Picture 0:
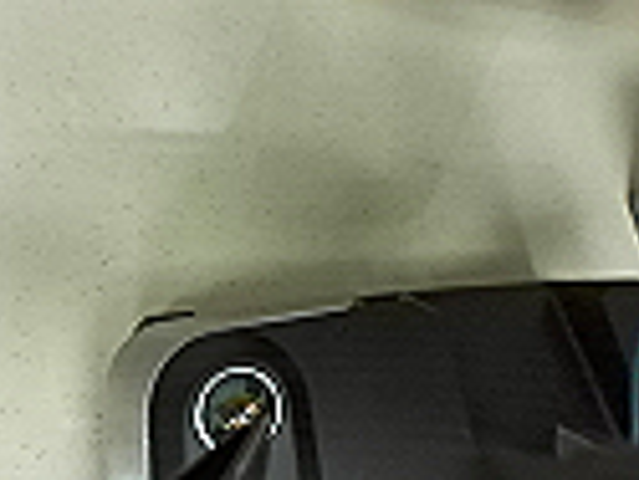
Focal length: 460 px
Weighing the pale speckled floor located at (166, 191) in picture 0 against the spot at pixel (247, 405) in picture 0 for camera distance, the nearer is the spot at pixel (247, 405) in picture 0.
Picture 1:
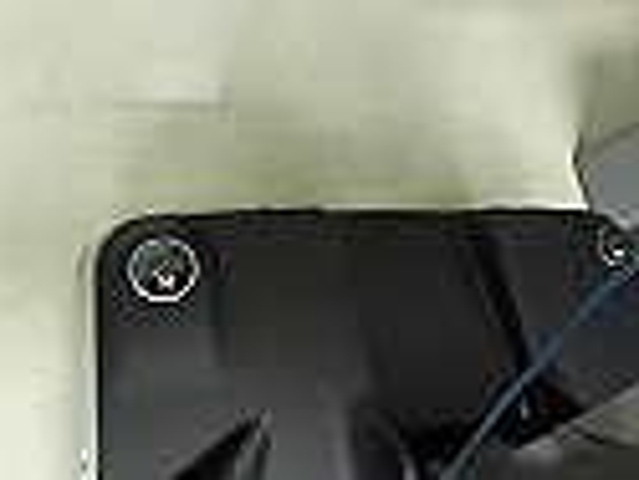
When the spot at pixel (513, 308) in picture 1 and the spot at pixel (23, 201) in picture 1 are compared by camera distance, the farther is the spot at pixel (23, 201) in picture 1.
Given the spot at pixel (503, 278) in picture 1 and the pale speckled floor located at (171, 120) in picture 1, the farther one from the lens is the pale speckled floor located at (171, 120) in picture 1.
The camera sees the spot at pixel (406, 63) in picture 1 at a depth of 928 millimeters.
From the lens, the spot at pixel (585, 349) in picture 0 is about 447 millimeters away.
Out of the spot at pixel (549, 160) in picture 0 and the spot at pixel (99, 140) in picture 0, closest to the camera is the spot at pixel (99, 140) in picture 0.
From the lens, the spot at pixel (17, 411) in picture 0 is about 492 millimeters away.
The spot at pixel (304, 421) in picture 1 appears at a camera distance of 393 millimeters.
